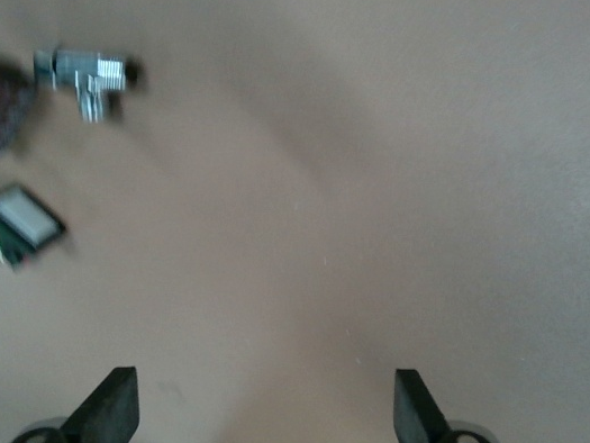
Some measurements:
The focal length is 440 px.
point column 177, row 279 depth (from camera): 32.4 cm
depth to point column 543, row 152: 23.2 cm
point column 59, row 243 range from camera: 33.6 cm
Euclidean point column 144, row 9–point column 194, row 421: 33.3 cm
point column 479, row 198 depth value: 25.0 cm
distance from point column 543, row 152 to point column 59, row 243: 33.7 cm
